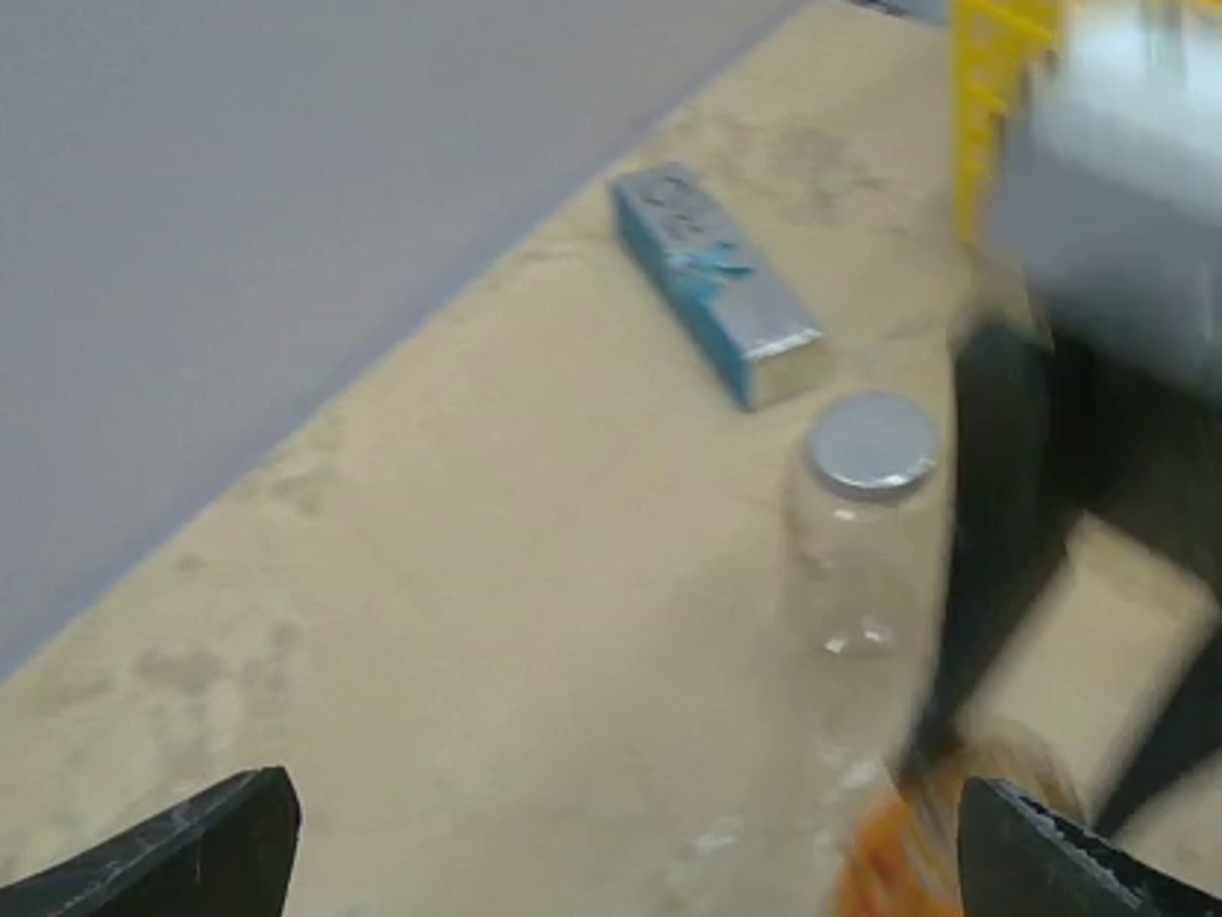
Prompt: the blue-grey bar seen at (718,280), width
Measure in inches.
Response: It measures about 2.4in.

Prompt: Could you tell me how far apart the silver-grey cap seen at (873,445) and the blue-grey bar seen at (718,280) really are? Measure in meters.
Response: They're about 0.234m apart.

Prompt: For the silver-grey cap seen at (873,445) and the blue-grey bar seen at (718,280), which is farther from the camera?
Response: Farther: the blue-grey bar

